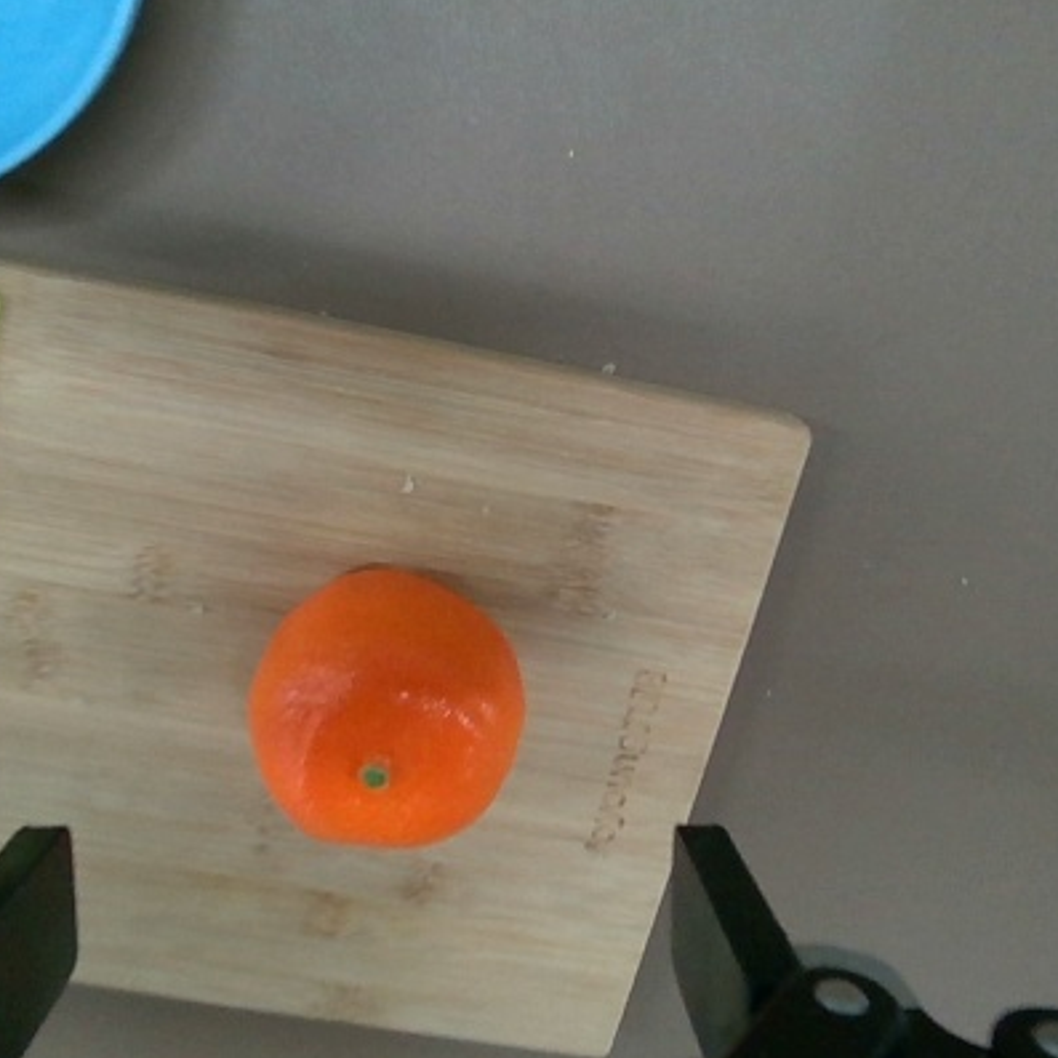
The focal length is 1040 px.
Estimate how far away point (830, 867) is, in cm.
35.6
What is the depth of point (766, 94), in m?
0.281
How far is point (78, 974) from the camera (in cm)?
35.1
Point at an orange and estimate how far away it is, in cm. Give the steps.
Pixel: (387, 702)
Endpoints: (387, 568), (387, 846)
Apparent size = 846 - 568 = 278 px
Actual size ≈ 7.3 cm
Distance from the camera = focal length × actual size / apparent size = 1040 × 7.3 / 278 = 27.3 cm
